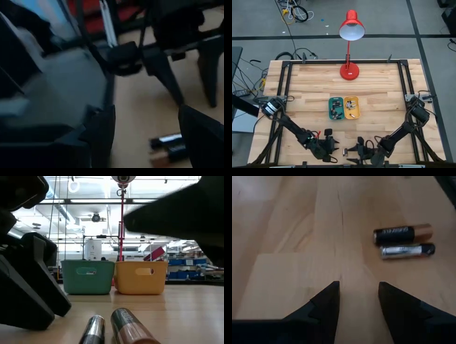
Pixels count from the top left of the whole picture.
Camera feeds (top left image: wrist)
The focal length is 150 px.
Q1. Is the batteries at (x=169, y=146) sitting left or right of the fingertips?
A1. right

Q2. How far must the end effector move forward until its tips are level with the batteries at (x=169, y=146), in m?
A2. 0.02

